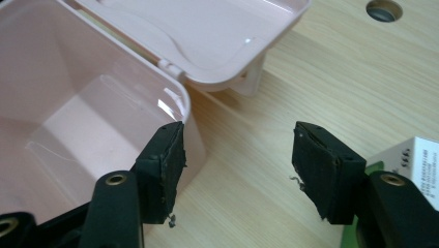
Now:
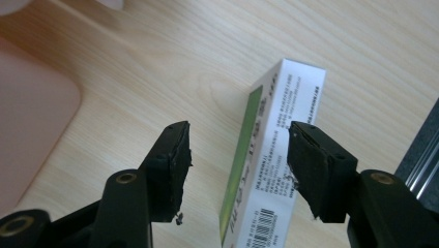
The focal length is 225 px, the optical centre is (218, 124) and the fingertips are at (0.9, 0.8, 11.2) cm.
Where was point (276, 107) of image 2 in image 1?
[418, 177]
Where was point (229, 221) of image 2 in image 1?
out of view
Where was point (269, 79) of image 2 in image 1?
[396, 153]
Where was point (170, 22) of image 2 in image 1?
[281, 107]
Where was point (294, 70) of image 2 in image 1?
[429, 147]
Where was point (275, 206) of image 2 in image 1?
out of view
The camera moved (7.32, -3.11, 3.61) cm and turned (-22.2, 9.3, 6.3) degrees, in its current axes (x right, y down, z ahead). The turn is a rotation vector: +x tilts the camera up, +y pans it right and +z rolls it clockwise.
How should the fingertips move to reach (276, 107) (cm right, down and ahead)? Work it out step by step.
In image 1: (418, 177)
Lens distortion: small
Without the rotation = (418, 177) rotated by (22.2, -9.3, -6.3) degrees = (360, 70)
Disparity in x = 360 - 276 = 84 px
Pixels from centre = 360 - 218 = 142 px
Depth = (focal length * move right - pixels from centre * move ahead) / disparity = (225 * 7.32 - 142 * 3.61) / 84 = (1647 - 512.62) / 84 = 1134.38 / 84 = 13.5 cm
Right of the camera = (x - centre x) * depth / focal length = (276 - 218) * 13.5 / 225 = 3.5 cm
Down from the camera = (y - centre y) * depth / focal length = (107 - 124) * 13.5 / 225 = -1.0 cm
From the fingertips = (right, down, depth) - fingertips = (3.5, -1.0, 13.5) - (0.9, 0.8, 11.2) = (2.6, -1.8, 2.3) cm
If I closed now, would that point be between the fingertips? no
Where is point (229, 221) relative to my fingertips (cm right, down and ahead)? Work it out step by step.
In image 1: out of view, so can't triangulate
Depth by eye ≈ 16.9 cm
Right of the camera = (x - centre x) * depth / focal length = (229 - 218) * 16.9 / 225 = 0.8 cm
Down from the camera = (y - centre y) * depth / focal length = (221 - 124) * 16.9 / 225 = 7.3 cm
From the fingertips = (right, down, depth) - fingertips = (0.8, 7.3, 16.9) - (0.9, 0.8, 11.2) = (-0.1, 6.5, 5.7) cm
If I closed now, would that point be between the fingertips? no
